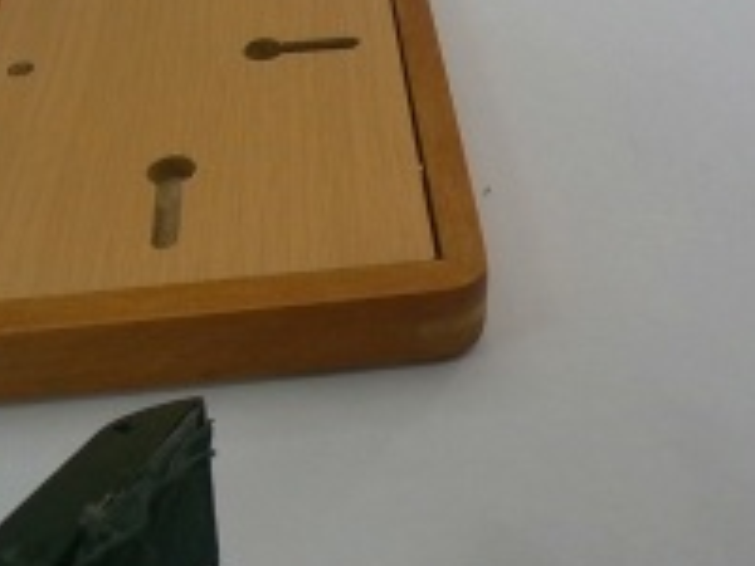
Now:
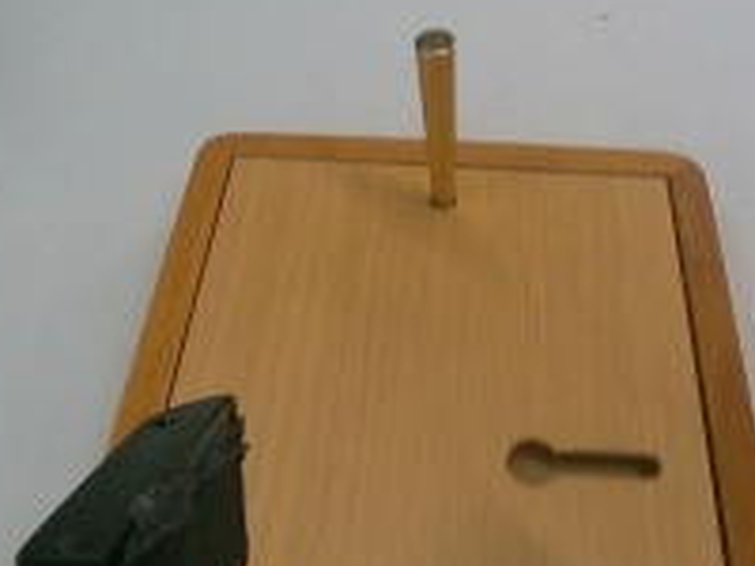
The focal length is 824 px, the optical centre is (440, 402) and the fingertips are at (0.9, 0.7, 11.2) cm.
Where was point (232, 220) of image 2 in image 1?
out of view
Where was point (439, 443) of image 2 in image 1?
[191, 47]
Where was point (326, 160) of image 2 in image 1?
out of view
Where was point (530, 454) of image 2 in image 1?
[261, 46]
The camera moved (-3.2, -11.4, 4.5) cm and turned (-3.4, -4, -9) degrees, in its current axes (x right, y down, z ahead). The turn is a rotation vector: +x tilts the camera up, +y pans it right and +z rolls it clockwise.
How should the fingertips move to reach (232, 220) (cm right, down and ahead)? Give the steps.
In image 1: out of view, so can't triangulate
Depth ≈ 18.2 cm
Right of the camera = (x − centre x) × depth / focal length = (232 − 440) × 18.2 / 824 = -4.6 cm
Down from the camera = (y − centre y) × depth / focal length = (220 − 402) × 18.2 / 824 = -4.0 cm
From the fingertips = (right, down, depth) − fingertips = (-4.6, -4.0, 18.2) − (0.9, 0.7, 11.2) = (-5.5, -4.7, 7.0) cm
If I closed now, would that point be between the fingertips? no
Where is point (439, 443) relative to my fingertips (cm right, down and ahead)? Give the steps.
In image 1: (191, 47)
Lens distortion: small
Without the rotation = (191, 47) rotated by (3.4, 4, 9) degrees = (309, -37)
Shift in y = -37 − 443 = -480 px
Pixels from centre = -37 − 402 = -439 px
Depth = (focal length × move down − pixels from centre × move ahead) / shift = (824 × (-11.4) − (-439) × 4.5) / (-480) = (-9393.6 − (-1975.5)) / (-480) = -7418.1 / (-480) = 15.5 cm
Right of the camera = (x − centre x) × depth / focal length = (439 − 440) × 15.5 / 824 = 0.0 cm
Down from the camera = (y − centre y) × depth / focal length = (443 − 402) × 15.5 / 824 = 0.8 cm
From the fingertips = (right, down, depth) − fingertips = (0.0, 0.8, 15.5) − (0.9, 0.7, 11.2) = (-0.9, 0.1, 4.3) cm
If I closed now, would that point be between the fingertips? no
